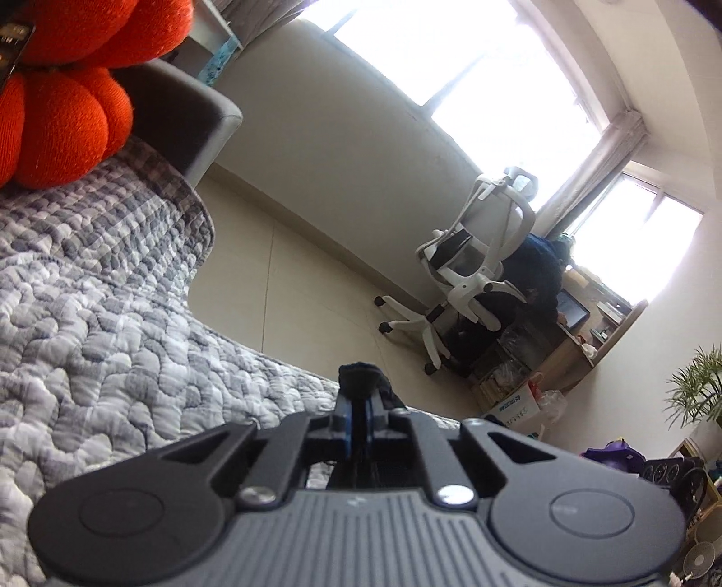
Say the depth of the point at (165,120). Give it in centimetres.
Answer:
35.8 centimetres
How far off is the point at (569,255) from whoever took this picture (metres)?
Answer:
2.078 metres
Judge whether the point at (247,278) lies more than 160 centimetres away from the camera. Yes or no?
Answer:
no
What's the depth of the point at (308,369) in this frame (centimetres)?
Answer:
107.8 centimetres
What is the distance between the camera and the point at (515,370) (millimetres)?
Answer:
1880 millimetres
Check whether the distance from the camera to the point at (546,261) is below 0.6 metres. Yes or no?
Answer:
no
